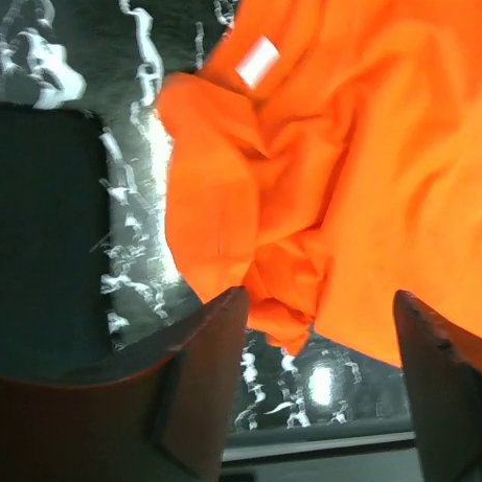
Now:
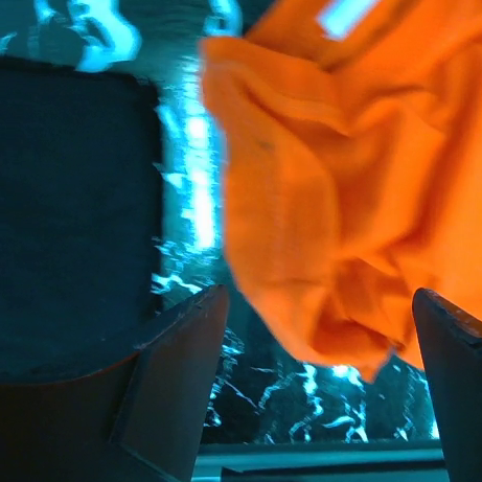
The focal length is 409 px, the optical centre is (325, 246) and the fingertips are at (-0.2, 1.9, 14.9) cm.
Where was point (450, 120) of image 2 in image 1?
[341, 138]
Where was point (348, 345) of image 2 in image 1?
[273, 322]
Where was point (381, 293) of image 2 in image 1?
[295, 273]
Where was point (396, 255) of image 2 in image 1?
[304, 242]
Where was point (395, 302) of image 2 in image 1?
[306, 280]
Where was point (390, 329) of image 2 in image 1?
[305, 305]
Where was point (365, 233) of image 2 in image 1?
[279, 225]
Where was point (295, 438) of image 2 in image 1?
[242, 427]
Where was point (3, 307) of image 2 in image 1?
out of view
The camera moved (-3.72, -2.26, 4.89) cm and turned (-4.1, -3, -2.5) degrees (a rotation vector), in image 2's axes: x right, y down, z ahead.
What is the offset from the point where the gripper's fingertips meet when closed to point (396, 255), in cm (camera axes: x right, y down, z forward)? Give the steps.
In image 1: (304, 242)
Lens distortion: small
With the camera's turn undone = (304, 242) rotated by (4.1, 3, 2.5) degrees = (326, 212)
Shift in x = 326 - 396 = -70 px
Pixels from centre = 326 - 325 = 1 px
Depth = (focal length * move right - pixels from centre * move ahead) / shift = (409 * (-3.72) - 1 * 4.89) / (-70) = (-1521.48 - 4.89) / (-70) = -1526.37 / (-70) = 21.8 cm
Right of the camera = (x - centre x) * depth / focal length = (396 - 325) * 21.8 / 409 = 3.8 cm
Down from the camera = (y - centre y) * depth / focal length = (255 - 246) * 21.8 / 409 = 0.5 cm
Offset = (right, down, depth) - fingertips = (3.8, 0.5, 21.8) - (-0.2, 1.9, 14.9) = (4.0, -1.4, 6.9) cm
Would closing now pinch that exact spot? no
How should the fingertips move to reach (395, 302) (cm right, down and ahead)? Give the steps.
In image 1: (306, 280)
Lens distortion: small
With the camera's turn undone = (306, 280) rotated by (4.1, 3, 2.5) degrees = (327, 250)
Shift in x = 327 - 395 = -68 px
Pixels from centre = 327 - 325 = 2 px
Depth = (focal length * move right - pixels from centre * move ahead) / shift = (409 * (-3.72) - 2 * 4.89) / (-68) = (-1521.48 - 9.78) / (-68) = -1531.26 / (-68) = 22.5 cm
Right of the camera = (x - centre x) * depth / focal length = (395 - 325) * 22.5 / 409 = 3.9 cm
Down from the camera = (y - centre y) * depth / focal length = (302 - 246) * 22.5 / 409 = 3.1 cm
Offset = (right, down, depth) - fingertips = (3.9, 3.1, 22.5) - (-0.2, 1.9, 14.9) = (4.1, 1.2, 7.6) cm
Would closing now pinch that exact spot? no
